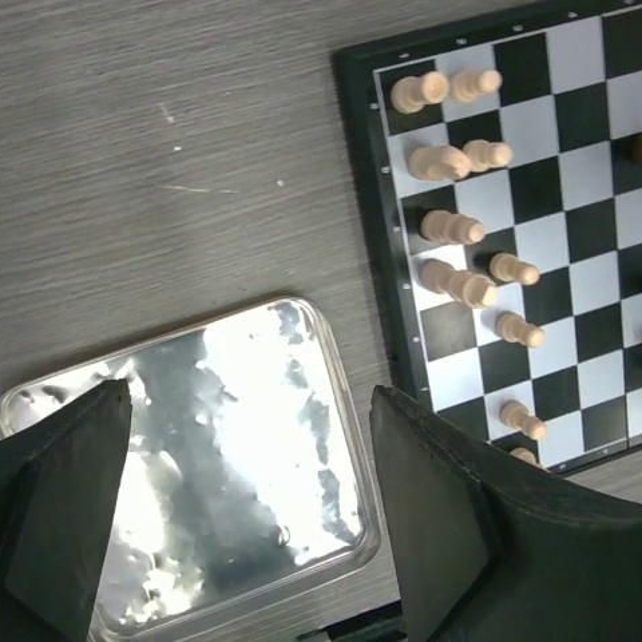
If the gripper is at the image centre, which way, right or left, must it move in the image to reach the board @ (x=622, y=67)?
right
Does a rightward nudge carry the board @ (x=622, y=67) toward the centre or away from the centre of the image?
away from the centre
